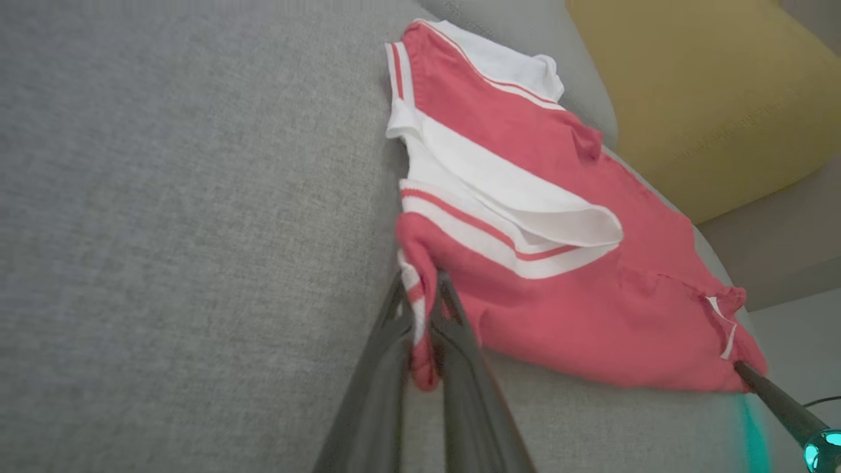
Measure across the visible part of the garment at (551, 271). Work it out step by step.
Real size ≈ 22.1 cm
Edges: (390, 81), (648, 386)
Size in the image = √((648 − 390)² + (386 − 81)²) = 399 px
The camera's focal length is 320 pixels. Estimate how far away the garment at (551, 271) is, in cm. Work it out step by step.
Depth = focal length × real size ÷ size in the image = 320 × 22.1 ÷ 399 = 17.7 cm
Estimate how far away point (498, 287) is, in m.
0.125
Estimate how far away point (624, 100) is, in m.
0.739
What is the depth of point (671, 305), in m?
0.239
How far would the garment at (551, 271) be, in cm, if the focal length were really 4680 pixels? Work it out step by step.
Depth = focal length × real size ÷ size in the image = 4680 × 22.1 ÷ 399 = 259.2 cm
